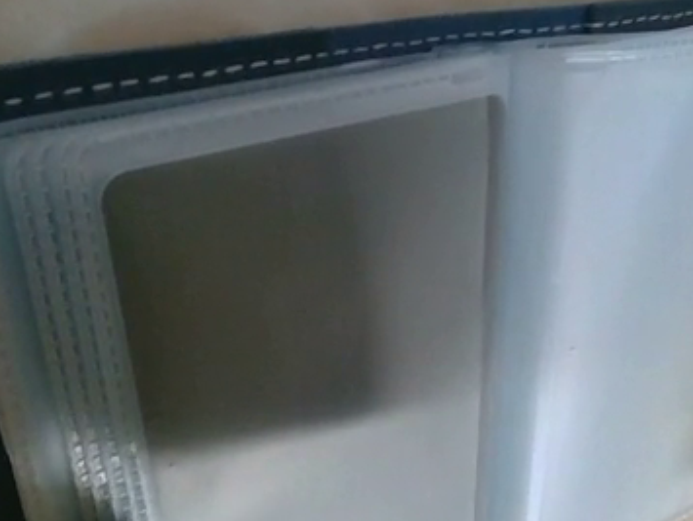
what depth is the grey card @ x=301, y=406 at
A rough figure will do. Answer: Estimated at 96 mm.
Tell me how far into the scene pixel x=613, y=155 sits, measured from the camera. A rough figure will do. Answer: Approximately 104 mm.
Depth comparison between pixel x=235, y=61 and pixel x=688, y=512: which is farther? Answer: Pixel x=688, y=512 is the farther one.
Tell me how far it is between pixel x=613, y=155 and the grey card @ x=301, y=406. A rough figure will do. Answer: The distance is about 54 mm.
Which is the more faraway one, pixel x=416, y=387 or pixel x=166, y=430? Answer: Pixel x=416, y=387 is farther.
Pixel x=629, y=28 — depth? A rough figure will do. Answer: Approximately 124 mm.
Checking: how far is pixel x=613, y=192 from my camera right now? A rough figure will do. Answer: 107 mm from the camera.
